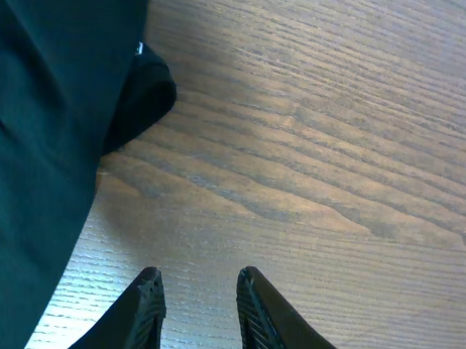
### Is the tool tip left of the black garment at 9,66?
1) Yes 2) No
2

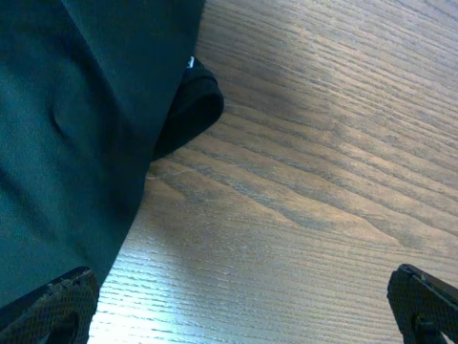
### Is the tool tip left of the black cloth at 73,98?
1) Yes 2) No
2

